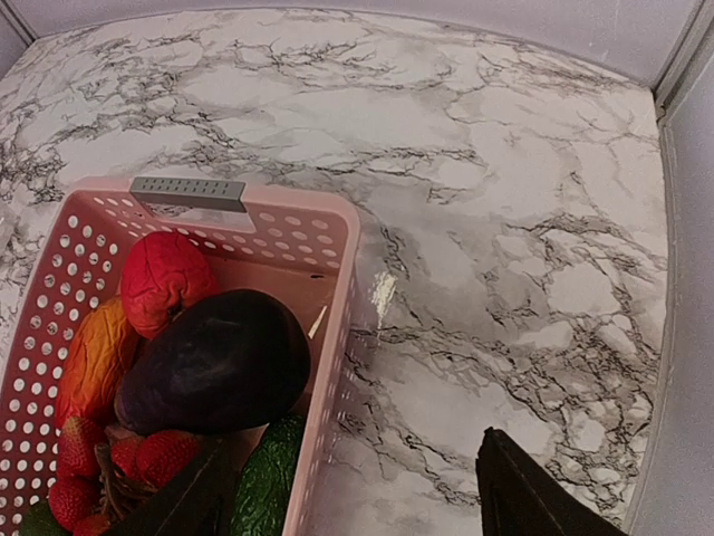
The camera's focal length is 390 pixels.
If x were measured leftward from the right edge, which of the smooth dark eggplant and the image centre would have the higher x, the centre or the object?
the object

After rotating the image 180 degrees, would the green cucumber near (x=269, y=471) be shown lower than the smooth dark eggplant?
no

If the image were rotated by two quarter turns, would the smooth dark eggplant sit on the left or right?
right

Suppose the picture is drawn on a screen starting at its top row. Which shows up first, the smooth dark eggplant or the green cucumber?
the smooth dark eggplant

